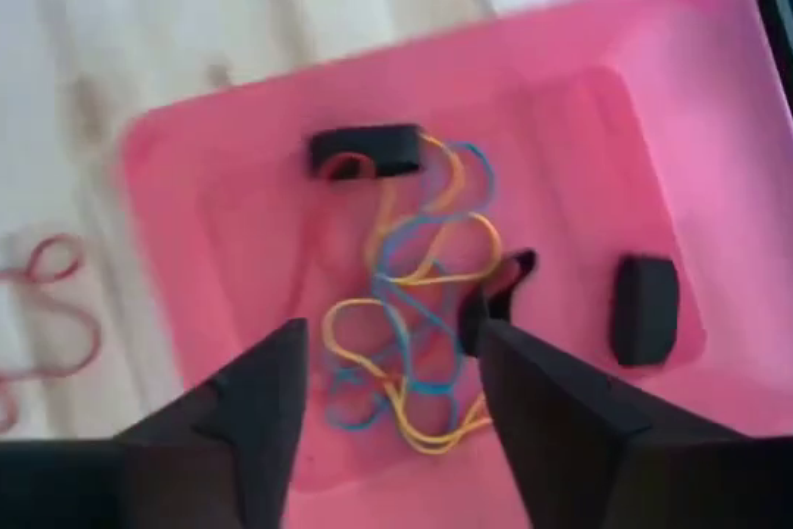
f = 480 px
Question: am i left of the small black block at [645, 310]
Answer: yes

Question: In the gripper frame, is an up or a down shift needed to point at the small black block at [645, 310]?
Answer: down

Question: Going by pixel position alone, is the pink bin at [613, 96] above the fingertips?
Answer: yes

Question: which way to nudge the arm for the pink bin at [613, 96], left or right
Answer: right

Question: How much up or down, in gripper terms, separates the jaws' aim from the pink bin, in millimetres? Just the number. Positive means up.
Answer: +51

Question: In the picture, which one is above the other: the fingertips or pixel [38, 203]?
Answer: pixel [38, 203]

